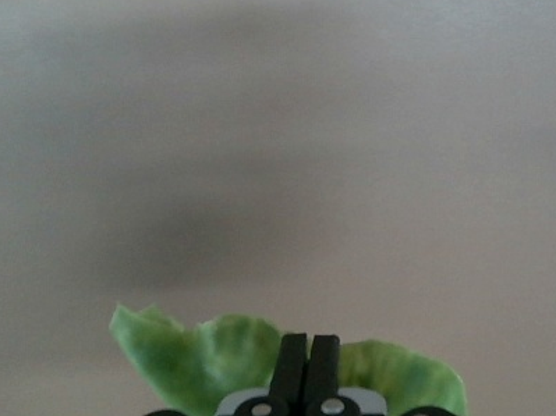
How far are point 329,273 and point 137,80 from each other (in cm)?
21.5

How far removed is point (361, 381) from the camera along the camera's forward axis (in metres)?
0.16

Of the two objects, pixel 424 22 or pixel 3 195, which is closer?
pixel 424 22

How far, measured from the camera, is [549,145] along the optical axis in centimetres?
38.9

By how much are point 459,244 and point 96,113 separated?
302 millimetres

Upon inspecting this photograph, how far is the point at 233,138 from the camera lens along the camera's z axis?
1.376 feet

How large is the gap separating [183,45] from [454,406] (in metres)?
0.32

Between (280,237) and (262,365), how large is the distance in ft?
0.94

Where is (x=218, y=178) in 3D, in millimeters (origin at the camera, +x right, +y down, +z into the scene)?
(-46, -24, 433)

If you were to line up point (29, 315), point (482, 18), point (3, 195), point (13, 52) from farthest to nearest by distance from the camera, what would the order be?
1. point (29, 315)
2. point (3, 195)
3. point (13, 52)
4. point (482, 18)

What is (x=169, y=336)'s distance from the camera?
6.72 inches

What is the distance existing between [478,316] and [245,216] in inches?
8.44

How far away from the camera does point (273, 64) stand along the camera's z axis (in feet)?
1.29

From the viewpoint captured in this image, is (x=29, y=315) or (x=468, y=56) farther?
(x=29, y=315)

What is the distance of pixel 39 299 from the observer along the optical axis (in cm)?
49.5

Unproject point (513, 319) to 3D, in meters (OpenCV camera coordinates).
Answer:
(0.201, 0.096, 0.447)

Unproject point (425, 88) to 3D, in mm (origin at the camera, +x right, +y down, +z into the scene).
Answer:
(109, -89, 386)

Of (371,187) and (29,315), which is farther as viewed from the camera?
(29,315)

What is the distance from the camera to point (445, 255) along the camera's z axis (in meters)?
0.43

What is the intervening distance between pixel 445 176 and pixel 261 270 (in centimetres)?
16.9

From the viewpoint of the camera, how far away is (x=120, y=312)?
0.18 m

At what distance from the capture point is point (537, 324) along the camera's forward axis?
1.465 ft

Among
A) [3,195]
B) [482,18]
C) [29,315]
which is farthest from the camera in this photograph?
[29,315]
